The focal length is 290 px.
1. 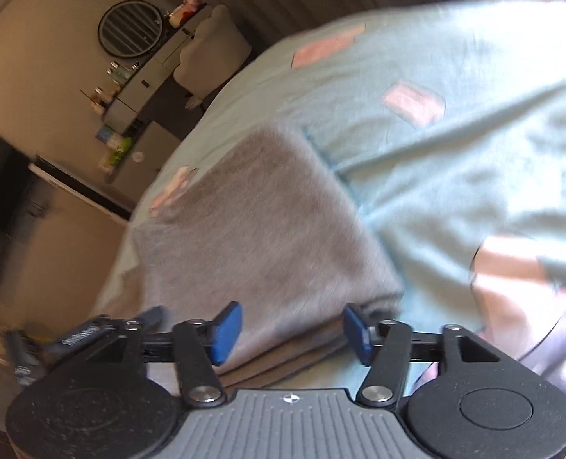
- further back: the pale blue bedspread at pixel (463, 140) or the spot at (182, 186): the spot at (182, 186)
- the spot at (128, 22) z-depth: 52.1 in
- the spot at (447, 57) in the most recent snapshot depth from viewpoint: 8.7 in
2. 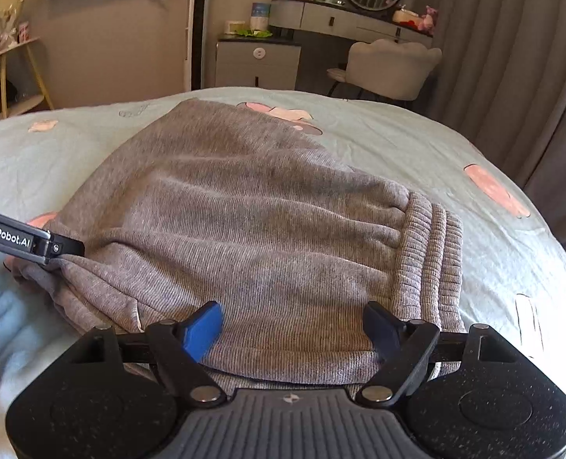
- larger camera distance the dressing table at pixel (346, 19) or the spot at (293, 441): the dressing table at pixel (346, 19)
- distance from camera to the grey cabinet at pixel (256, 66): 49.1 in
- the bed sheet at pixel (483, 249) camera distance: 9.5 in
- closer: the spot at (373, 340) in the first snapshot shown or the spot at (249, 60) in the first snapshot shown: the spot at (373, 340) in the first snapshot shown
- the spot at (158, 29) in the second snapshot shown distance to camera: 53.0 in
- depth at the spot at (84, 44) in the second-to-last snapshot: 48.1 in
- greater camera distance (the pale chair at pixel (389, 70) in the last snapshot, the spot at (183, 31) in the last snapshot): the spot at (183, 31) in the last snapshot
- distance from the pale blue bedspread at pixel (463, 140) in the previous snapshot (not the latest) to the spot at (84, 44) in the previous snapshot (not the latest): 80.6 in
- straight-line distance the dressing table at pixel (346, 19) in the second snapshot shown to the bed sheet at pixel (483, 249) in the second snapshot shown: 55.2 in
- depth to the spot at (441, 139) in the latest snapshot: 18.0 in
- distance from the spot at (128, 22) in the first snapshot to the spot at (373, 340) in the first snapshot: 83.2 in
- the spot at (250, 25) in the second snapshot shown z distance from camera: 53.5 in
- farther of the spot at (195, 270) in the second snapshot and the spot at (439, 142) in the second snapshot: the spot at (439, 142) in the second snapshot
